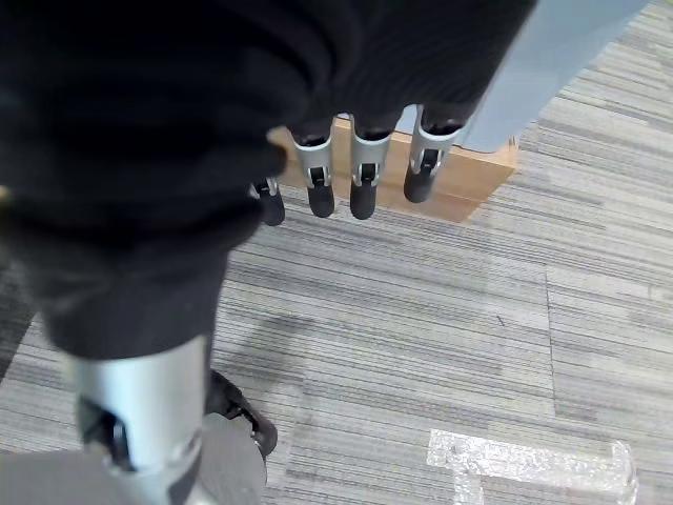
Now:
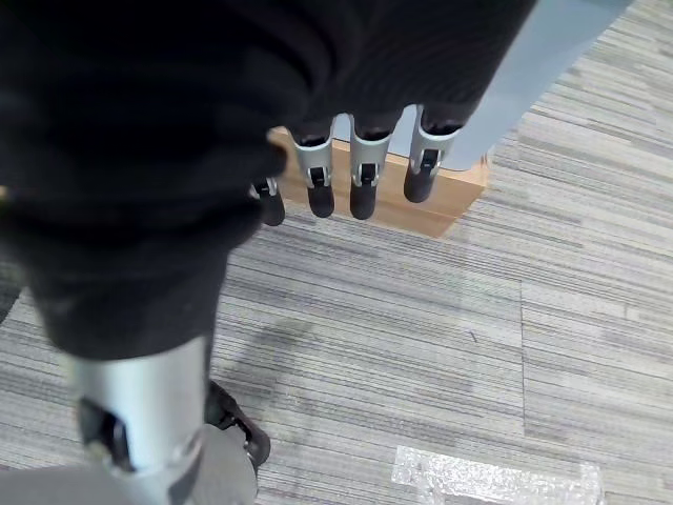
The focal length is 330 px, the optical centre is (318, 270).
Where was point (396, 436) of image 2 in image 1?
[429, 419]
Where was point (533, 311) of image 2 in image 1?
[559, 294]
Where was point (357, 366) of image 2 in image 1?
[386, 352]
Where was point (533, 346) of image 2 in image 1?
[560, 329]
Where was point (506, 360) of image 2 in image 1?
[534, 343]
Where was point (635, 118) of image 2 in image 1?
[651, 98]
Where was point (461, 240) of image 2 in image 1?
[484, 225]
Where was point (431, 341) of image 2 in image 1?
[459, 326]
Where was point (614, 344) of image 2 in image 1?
[640, 325]
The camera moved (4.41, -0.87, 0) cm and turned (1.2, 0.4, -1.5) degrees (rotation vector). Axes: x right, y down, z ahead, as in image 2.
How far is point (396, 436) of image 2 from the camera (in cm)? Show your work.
In image 1: (429, 419)
Lens distortion: small
Without the rotation = (429, 419) rotated by (-1.2, -0.4, 1.5) degrees = (423, 430)
Parallax in x = 423 - 396 = 27 px
Pixels from centre = 423 - 318 = 105 px
Depth = (focal length · move right - pixels from centre · move ahead) / parallax = (330 · 4.41 - 105 · 0) / 27 = (1455.3 - 0) / 27 = 1455.3 / 27 = 53.9 cm
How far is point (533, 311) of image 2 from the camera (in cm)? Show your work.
In image 1: (559, 294)
Lens distortion: small
Without the rotation = (559, 294) rotated by (-1.2, -0.4, 1.5) degrees = (555, 307)
Parallax in x = 555 - 533 = 22 px
Pixels from centre = 555 - 318 = 237 px
Depth = (focal length · move right - pixels from centre · move ahead) / parallax = (330 · 4.41 - 237 · 0) / 22 = (1455.3 - 0) / 22 = 1455.3 / 22 = 66.1 cm
